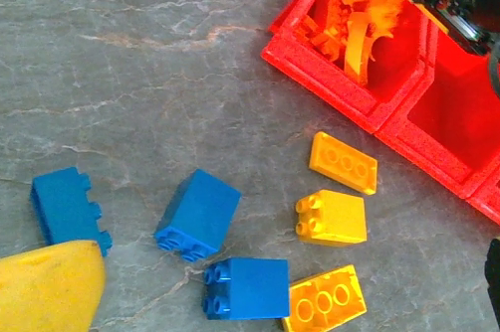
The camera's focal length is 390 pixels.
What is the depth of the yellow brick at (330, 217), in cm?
28.4
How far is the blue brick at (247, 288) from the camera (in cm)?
23.1
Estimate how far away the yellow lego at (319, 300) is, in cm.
24.1
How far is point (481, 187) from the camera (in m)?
0.37
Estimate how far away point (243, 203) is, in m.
0.27
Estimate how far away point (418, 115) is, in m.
0.43
